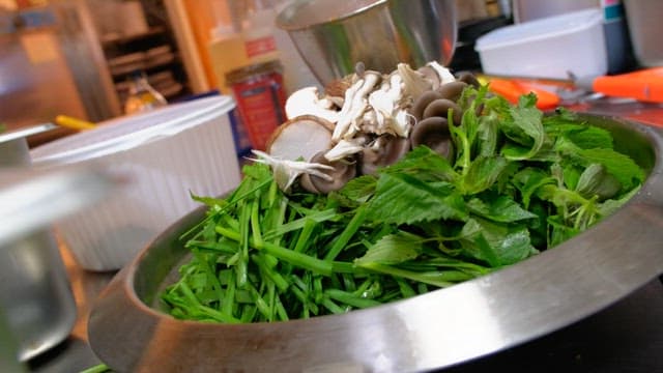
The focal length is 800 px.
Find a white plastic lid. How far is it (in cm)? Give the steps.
Location: (132, 131)
Edges: (32, 158), (233, 102)
Apparent size = sqrt((233 - 32)^2 + (158 - 102)^2) = 209 px
Physical size ≈ 18.8 cm
Distance from the camera = focal length * physical size / apparent size = 800 * 18.8 / 209 = 72.0 cm
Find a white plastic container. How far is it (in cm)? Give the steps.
Location: (151, 175)
Edges: (62, 237), (234, 105)
Apparent size = sqrt((234 - 62)^2 + (237 - 105)^2) = 217 px
Physical size ≈ 19.1 cm
Distance from the camera = focal length * physical size / apparent size = 800 * 19.1 / 217 = 70.4 cm
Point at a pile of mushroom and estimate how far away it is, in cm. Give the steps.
Location: (364, 124)
Edges: (256, 160), (476, 83)
Apparent size = sqrt((476 - 256)^2 + (160 - 83)^2) = 233 px
Physical size ≈ 14.7 cm
Distance from the camera = focal length * physical size / apparent size = 800 * 14.7 / 233 = 50.5 cm
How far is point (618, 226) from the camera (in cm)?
41.4
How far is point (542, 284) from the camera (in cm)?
39.7
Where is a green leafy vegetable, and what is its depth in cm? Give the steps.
Location: (402, 220)
Edges: (162, 294), (634, 162)
Apparent size = sqrt((634 - 162)^2 + (294 - 162)^2) = 490 px
Physical size ≈ 29.0 cm
Distance from the camera = focal length * physical size / apparent size = 800 * 29.0 / 490 = 47.3 cm
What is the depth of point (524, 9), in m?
1.066
